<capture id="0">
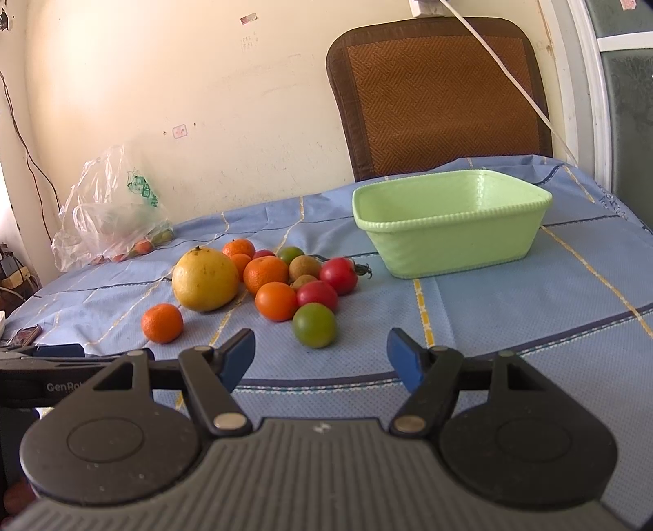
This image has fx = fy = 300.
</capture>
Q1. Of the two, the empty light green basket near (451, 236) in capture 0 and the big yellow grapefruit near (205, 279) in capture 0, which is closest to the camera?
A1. The empty light green basket

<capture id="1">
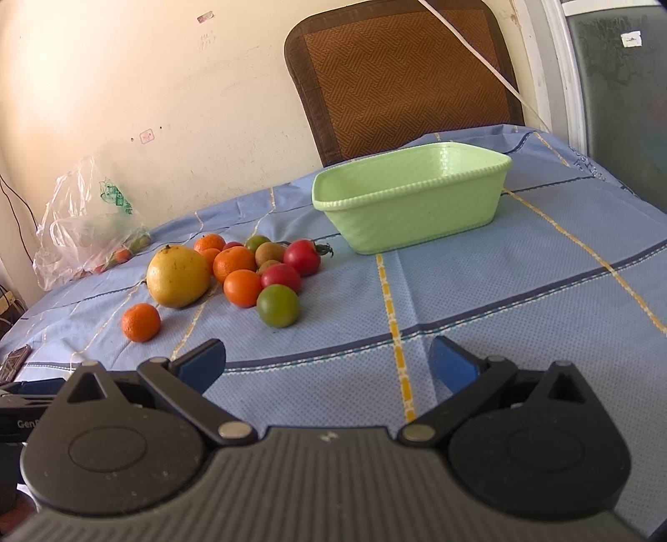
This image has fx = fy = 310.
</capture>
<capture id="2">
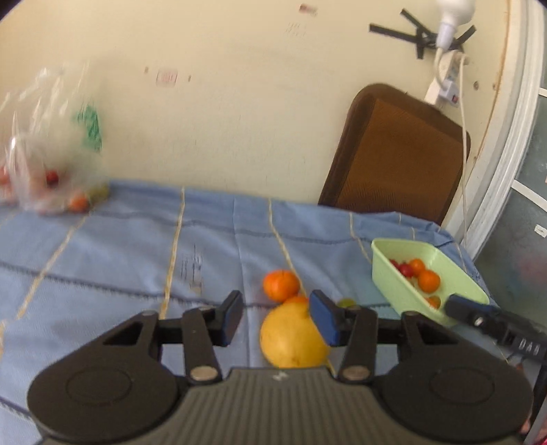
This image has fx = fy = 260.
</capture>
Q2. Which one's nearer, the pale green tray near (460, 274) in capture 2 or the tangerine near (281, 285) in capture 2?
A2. The tangerine

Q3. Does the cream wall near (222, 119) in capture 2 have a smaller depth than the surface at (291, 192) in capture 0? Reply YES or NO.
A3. YES

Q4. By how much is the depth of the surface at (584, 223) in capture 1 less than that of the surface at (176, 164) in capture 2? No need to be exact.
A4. 23 centimetres

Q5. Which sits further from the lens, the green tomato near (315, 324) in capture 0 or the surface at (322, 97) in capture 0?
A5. The surface at (322, 97) in capture 0

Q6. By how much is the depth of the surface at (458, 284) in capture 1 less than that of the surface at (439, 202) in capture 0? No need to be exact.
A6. 16 centimetres

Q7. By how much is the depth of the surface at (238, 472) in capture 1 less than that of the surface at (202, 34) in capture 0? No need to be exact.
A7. 39 centimetres

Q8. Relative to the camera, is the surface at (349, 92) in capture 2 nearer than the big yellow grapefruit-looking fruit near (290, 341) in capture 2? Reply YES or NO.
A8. NO

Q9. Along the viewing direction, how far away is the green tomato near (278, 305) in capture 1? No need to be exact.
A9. 20 centimetres

